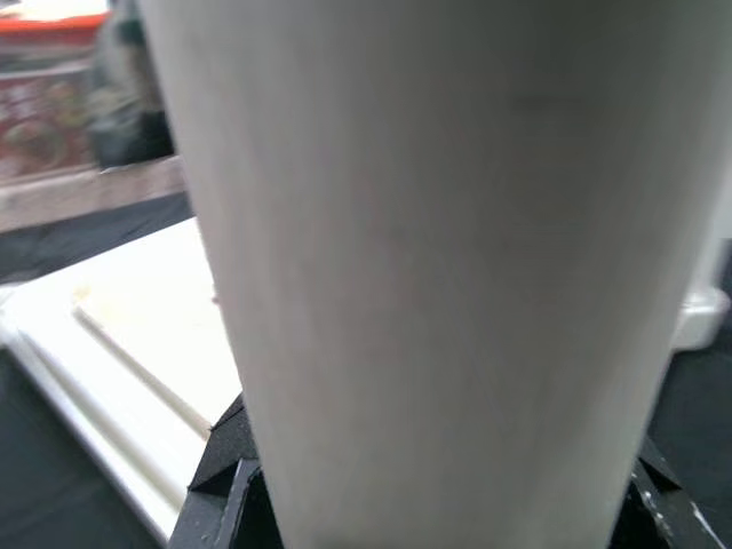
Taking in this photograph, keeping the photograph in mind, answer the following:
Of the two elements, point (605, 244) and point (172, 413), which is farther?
point (172, 413)

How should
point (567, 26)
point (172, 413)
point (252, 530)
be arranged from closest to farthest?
1. point (567, 26)
2. point (252, 530)
3. point (172, 413)

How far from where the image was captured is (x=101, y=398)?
0.28m

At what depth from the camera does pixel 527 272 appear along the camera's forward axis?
0.138ft

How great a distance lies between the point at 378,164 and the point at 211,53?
0.71 inches

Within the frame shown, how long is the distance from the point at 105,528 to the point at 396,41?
0.29 metres

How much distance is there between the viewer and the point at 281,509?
0.06m

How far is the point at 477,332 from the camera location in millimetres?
45

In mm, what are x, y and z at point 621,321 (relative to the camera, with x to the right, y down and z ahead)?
(26, 5, 47)

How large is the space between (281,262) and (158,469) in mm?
234

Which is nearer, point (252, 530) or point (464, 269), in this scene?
point (464, 269)

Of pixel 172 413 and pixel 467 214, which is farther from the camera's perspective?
pixel 172 413

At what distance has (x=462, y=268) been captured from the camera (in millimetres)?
42

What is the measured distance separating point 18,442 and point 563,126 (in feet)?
1.23

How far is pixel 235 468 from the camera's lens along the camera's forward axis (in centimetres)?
6.7

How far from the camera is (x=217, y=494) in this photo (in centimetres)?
6.7

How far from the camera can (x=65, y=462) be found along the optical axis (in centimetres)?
28.2

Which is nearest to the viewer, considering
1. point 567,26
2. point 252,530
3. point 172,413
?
point 567,26

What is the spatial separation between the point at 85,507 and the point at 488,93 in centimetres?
30.9

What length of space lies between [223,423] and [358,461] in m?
0.03

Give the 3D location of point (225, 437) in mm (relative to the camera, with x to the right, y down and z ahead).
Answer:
(-22, 27, 75)

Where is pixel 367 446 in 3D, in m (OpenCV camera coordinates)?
(0.000, 0.020, 0.052)

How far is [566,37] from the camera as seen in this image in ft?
0.12
